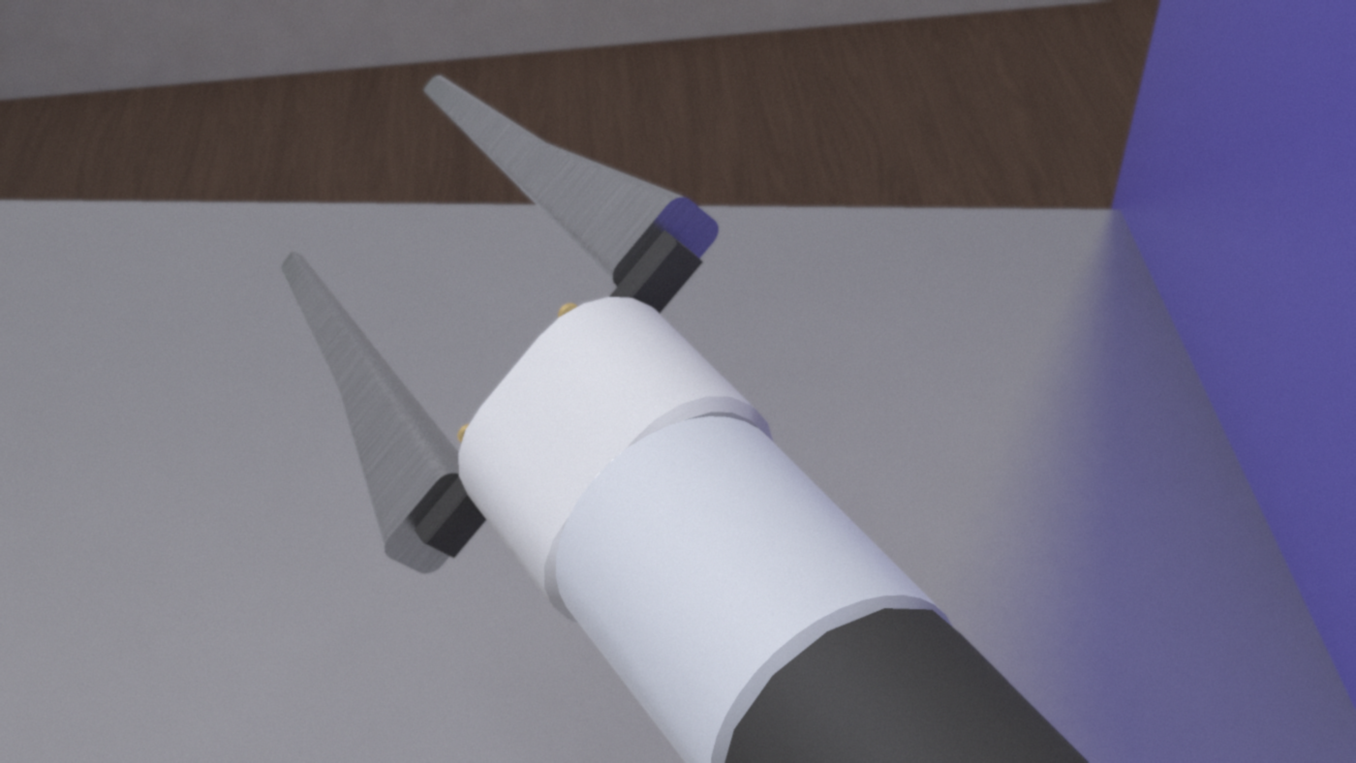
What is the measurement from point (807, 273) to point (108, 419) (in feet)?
1.095

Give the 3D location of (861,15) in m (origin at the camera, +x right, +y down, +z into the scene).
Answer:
(0.292, -0.583, 2.991)

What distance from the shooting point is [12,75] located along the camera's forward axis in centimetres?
264.4

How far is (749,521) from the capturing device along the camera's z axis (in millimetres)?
340

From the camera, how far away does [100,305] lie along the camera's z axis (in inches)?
33.94

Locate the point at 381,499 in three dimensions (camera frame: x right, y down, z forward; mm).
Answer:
(-67, 27, 425)

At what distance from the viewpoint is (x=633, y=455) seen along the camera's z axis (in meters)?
0.359

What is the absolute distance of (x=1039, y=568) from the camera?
29.87 inches

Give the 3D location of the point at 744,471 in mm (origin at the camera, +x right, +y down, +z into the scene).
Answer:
(12, 17, 353)

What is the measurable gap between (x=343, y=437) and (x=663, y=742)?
213 millimetres

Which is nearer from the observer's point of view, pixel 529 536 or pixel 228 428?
pixel 529 536

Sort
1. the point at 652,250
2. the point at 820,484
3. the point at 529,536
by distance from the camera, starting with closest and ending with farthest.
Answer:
1. the point at 529,536
2. the point at 652,250
3. the point at 820,484

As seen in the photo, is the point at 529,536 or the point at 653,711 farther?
the point at 529,536

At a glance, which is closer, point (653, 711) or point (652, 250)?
point (653, 711)

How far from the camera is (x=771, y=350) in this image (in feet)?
2.836

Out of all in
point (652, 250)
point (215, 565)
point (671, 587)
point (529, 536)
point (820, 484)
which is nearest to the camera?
point (671, 587)

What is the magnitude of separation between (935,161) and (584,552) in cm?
237.4

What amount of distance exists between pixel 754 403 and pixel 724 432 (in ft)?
1.542

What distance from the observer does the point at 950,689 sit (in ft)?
1.007

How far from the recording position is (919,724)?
0.986 ft

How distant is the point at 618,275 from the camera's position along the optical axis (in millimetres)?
410

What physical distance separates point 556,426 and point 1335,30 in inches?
18.27

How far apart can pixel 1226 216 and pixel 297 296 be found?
49.1 cm
